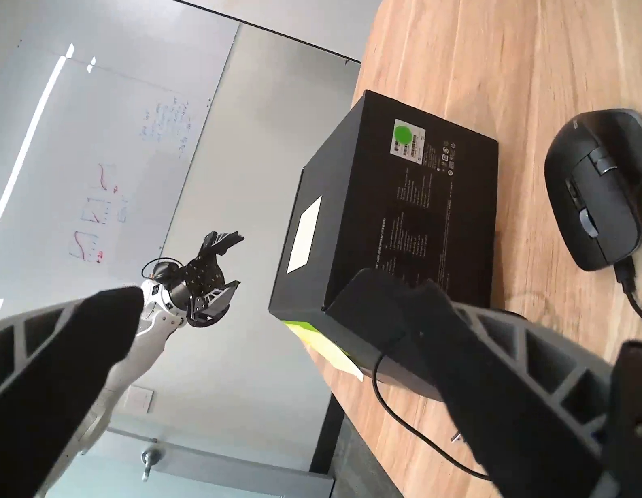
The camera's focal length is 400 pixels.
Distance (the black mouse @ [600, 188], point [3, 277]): 2.42m
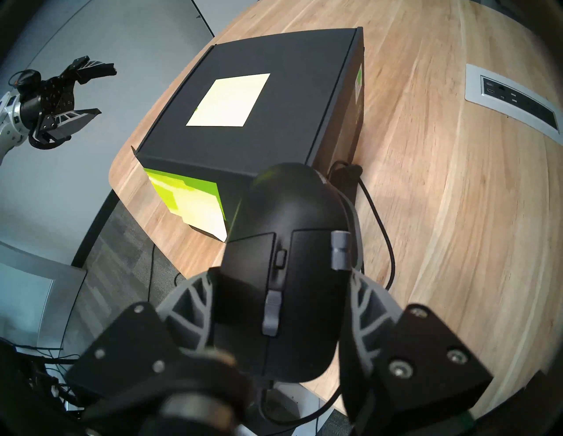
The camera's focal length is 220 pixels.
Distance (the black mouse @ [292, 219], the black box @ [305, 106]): 0.13m
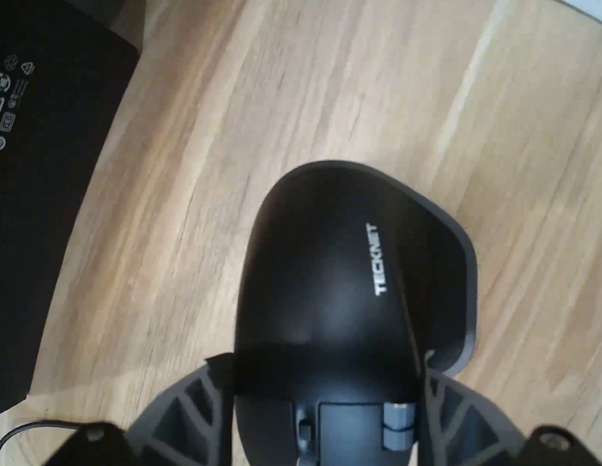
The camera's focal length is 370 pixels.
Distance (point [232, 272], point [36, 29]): 0.12m
